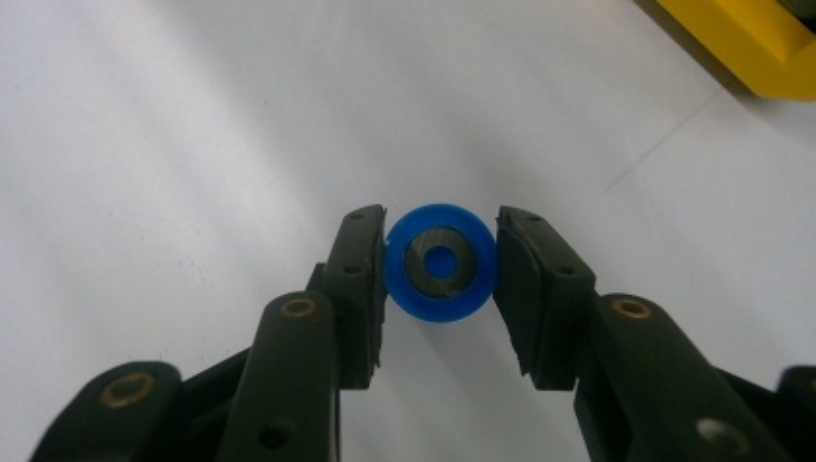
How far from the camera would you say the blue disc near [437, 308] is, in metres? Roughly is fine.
0.09
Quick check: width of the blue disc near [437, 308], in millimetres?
24
